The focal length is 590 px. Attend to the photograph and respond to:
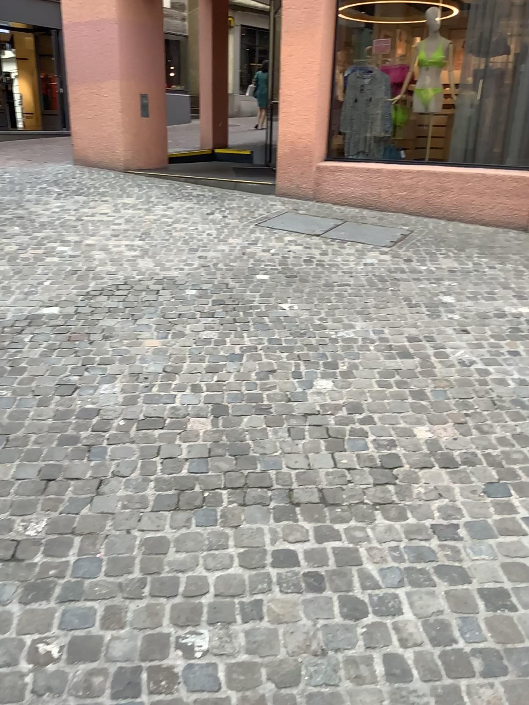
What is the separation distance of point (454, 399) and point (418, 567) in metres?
1.12

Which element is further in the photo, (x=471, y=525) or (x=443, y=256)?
(x=443, y=256)

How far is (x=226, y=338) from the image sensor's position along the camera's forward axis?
339 centimetres

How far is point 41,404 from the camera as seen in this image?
2.76m

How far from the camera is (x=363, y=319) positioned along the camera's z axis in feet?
12.0

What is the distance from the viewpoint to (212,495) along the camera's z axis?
87.2 inches

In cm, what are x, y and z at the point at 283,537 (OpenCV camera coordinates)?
(7, 66, 202)

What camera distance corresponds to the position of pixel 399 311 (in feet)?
12.4

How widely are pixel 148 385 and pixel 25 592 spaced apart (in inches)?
50.3

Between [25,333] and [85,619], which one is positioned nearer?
[85,619]

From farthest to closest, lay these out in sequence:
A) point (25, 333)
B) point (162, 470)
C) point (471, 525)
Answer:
point (25, 333)
point (162, 470)
point (471, 525)

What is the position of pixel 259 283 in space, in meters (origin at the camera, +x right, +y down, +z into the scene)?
(-0.03, -0.44, 4.19)

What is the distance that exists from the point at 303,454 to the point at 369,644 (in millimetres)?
901

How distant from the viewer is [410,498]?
7.22 feet

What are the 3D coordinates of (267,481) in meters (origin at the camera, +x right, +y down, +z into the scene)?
(0.02, 0.54, 2.29)

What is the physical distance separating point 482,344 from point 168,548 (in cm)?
221

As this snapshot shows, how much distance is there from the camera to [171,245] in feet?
16.4

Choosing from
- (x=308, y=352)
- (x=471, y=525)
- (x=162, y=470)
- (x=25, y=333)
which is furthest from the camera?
(x=25, y=333)

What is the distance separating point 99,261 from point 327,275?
5.90 feet

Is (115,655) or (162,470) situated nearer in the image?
(115,655)

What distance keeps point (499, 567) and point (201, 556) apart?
0.97 metres

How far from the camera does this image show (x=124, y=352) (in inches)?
128

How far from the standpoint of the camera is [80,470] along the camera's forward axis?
2.34 meters
